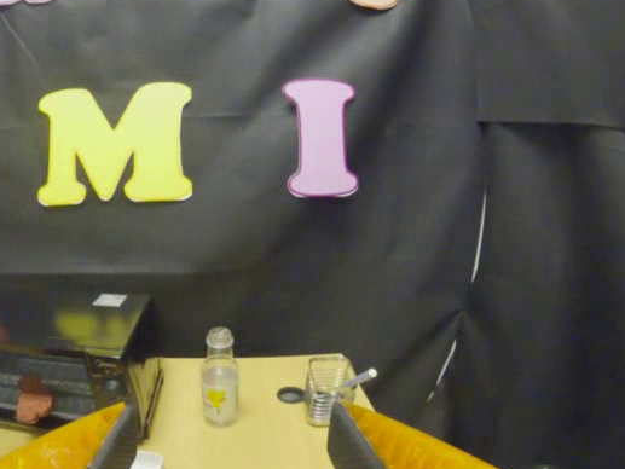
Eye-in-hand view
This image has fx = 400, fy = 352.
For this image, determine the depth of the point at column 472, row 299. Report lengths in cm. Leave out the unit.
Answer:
97.0
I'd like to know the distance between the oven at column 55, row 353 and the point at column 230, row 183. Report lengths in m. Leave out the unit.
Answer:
0.536
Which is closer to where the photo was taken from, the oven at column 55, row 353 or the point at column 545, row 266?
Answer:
oven at column 55, row 353
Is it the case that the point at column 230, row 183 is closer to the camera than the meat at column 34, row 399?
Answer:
No
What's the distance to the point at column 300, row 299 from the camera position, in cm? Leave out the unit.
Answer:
89.8
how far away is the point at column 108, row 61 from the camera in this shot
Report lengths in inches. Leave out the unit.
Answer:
28.0
